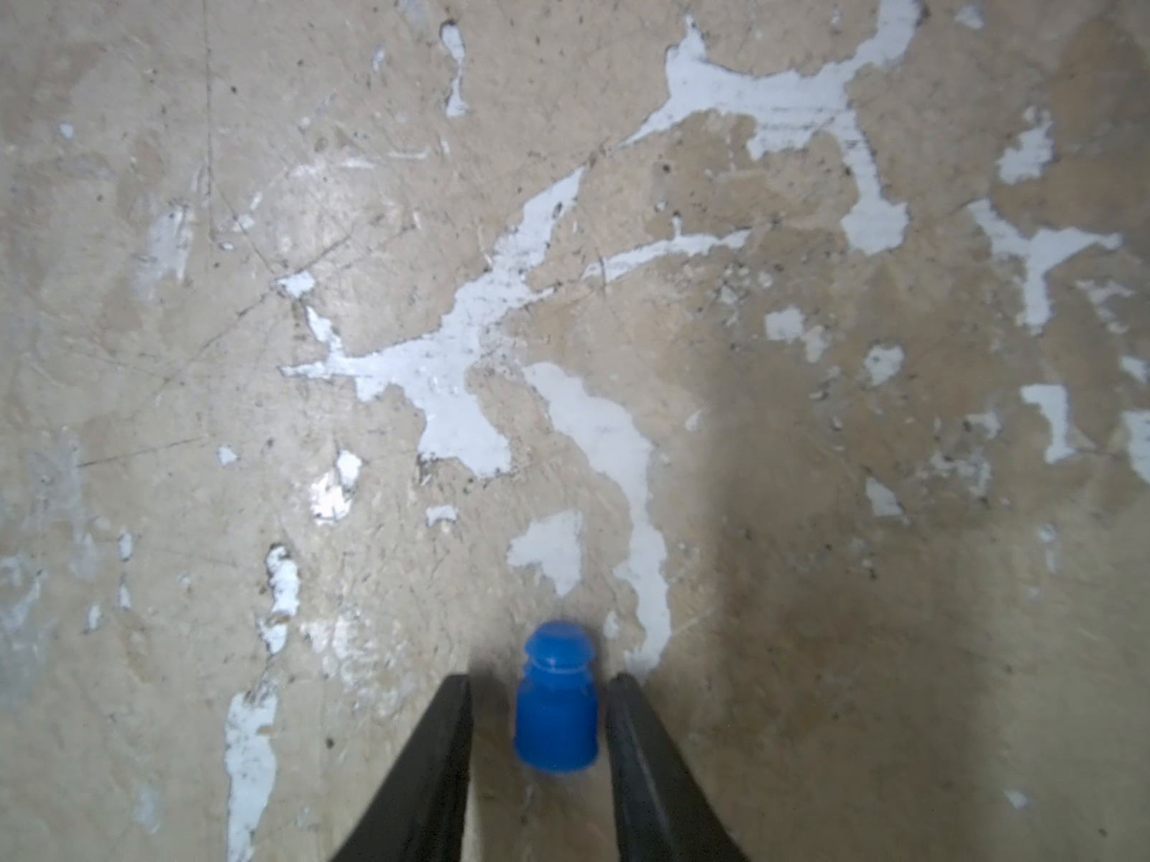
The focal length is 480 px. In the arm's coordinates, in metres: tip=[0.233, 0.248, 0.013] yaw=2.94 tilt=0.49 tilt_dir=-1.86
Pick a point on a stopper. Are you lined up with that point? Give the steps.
Stopper: at (557, 709)
Going straight down, the gripper lands at: (539, 705)
Gap right in the picture: about 0.004 m
Gap up in the picture: about 0.003 m
Picture right, in the arm's axes = (cos(yaw), sin(yaw)) = (cos(2.94), sin(2.94)) = (-0.980, 0.200)
Picture up, in the arm's axes = (-sin(yaw), cos(yaw)) = (-0.200, -0.980)
Move = gap right * picture right + gap up * picture up = 0.004 * (-0.980, 0.200) + 0.003 * (-0.200, -0.980) = (-0.005, -0.002) m
Target = tip + move = (0.233, 0.248) + (-0.005, -0.002) = (0.228, 0.246) m
Distance to move = sqrt((-0.005)^2 + (-0.002)^2) = 0.005 m
Lined up (within 0.02 m)? 0.005 < 0.02, so yes
